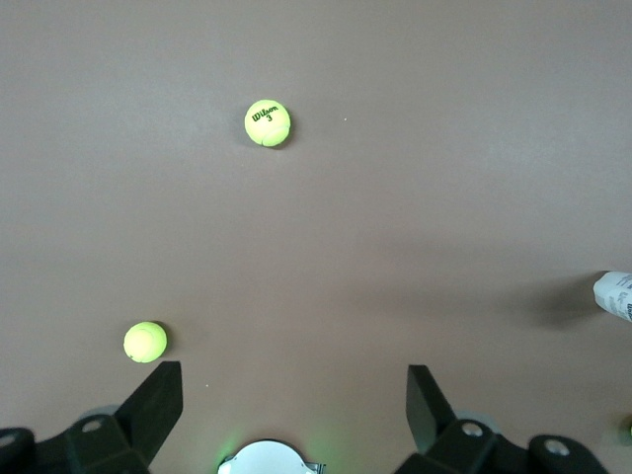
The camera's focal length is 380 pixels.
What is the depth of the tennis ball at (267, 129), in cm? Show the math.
Real size ≈ 6.7 cm
Opposite edges: (267, 100), (267, 146)
Apparent size = 146 - 100 = 46 px
Depth = focal length · real size / apparent size = 380 · 6.7 / 46 = 55.3 cm
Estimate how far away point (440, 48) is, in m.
0.598
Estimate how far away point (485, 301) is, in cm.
67.1
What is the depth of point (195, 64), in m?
0.601
